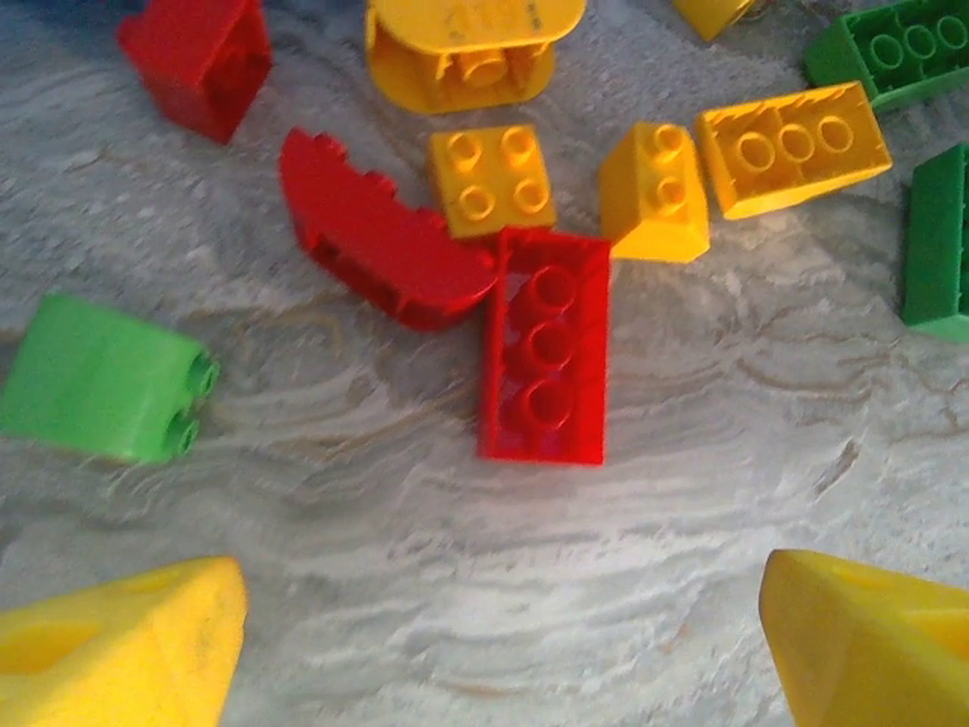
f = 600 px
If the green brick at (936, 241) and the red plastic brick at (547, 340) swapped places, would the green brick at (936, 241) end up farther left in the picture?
yes

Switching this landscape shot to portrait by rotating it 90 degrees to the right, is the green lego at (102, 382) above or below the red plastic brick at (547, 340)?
above

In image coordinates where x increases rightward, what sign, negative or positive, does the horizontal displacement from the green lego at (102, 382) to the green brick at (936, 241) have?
positive

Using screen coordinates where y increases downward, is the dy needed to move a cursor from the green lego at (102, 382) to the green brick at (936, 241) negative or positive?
negative

